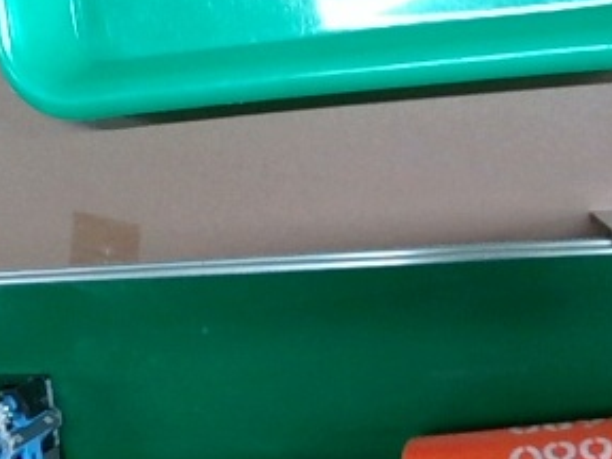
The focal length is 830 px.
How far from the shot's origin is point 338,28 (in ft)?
0.978

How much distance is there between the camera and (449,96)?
29.3cm

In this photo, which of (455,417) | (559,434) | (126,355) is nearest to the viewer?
(559,434)

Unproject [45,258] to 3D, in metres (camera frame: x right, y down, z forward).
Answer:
(-0.105, 0.012, 0.341)

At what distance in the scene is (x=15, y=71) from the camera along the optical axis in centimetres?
30.5

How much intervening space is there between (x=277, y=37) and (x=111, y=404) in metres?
0.141

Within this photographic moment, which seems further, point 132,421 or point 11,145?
point 11,145

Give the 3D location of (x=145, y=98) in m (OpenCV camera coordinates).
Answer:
(-0.055, -0.045, 0.296)

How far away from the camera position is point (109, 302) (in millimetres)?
258

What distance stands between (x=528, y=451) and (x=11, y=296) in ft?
0.546

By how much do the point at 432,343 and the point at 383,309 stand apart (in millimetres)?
17

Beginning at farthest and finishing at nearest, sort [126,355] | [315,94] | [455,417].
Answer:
[315,94] → [126,355] → [455,417]

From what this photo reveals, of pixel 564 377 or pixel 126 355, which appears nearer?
pixel 564 377

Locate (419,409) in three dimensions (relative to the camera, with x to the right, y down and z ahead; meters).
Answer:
(0.034, 0.053, 0.239)

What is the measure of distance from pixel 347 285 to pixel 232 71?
0.096 m

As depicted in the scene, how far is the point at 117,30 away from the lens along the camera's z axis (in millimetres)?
318

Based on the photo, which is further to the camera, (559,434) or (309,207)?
(309,207)

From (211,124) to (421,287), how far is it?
12.0 cm

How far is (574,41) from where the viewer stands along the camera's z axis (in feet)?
0.855

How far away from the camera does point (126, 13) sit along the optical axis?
31.7 centimetres

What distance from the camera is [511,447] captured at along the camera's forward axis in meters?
0.213

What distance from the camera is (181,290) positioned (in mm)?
252

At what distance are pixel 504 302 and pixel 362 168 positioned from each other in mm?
93
